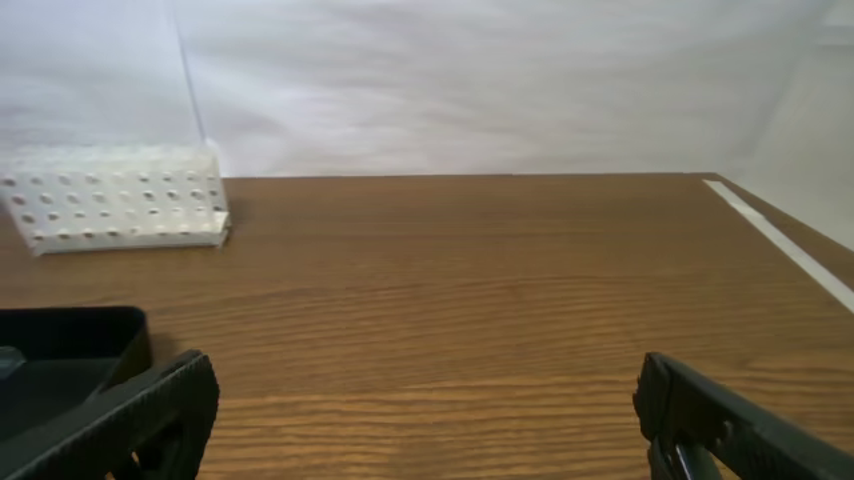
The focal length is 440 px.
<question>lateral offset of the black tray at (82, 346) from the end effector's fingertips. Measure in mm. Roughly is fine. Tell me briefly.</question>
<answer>Probably 259 millimetres left.</answer>
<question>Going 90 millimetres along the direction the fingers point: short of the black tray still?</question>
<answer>Yes.</answer>
